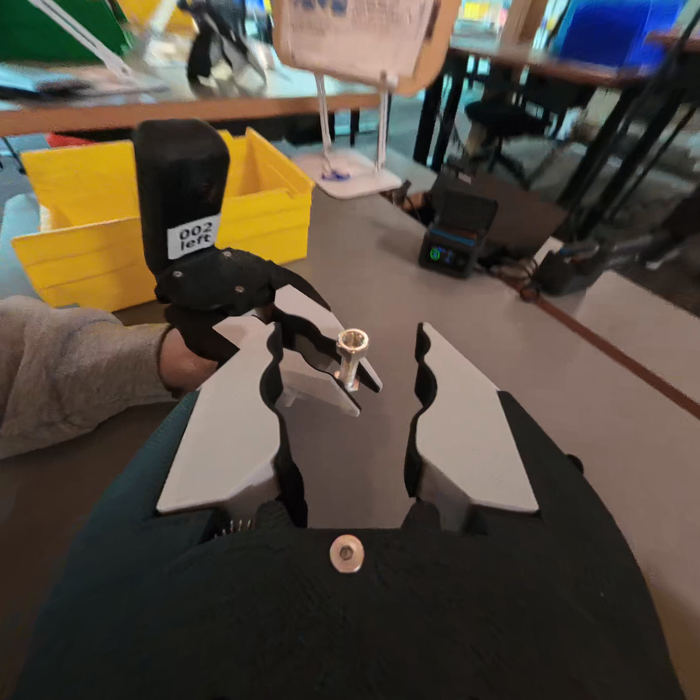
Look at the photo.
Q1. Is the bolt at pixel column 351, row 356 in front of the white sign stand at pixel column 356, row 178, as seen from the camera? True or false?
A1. true

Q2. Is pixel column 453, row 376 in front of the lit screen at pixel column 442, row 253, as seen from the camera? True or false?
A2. true

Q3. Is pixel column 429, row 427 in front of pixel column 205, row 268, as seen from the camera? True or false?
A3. true

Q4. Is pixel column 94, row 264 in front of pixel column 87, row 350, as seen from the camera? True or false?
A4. false

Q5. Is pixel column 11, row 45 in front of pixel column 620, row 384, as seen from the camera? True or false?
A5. false

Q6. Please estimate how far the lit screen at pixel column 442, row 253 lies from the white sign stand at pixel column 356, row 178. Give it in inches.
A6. ~12.8 inches

